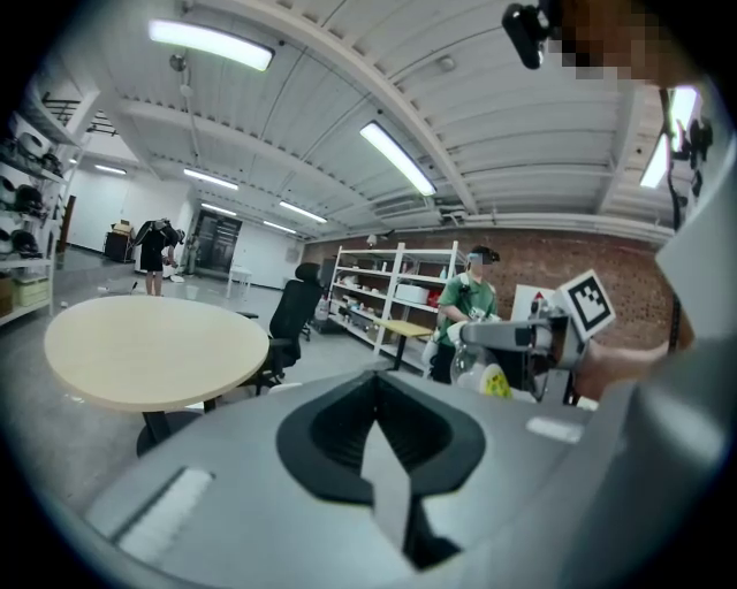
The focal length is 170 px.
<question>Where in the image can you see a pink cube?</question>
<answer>I can't tell, because I don't see any pink cube.</answer>
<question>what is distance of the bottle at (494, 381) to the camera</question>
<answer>Depth: 14 cm.</answer>
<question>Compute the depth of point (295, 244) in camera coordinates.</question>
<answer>It's 533 cm away.</answer>
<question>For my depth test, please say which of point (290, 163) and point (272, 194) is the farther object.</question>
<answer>Point (272, 194).</answer>
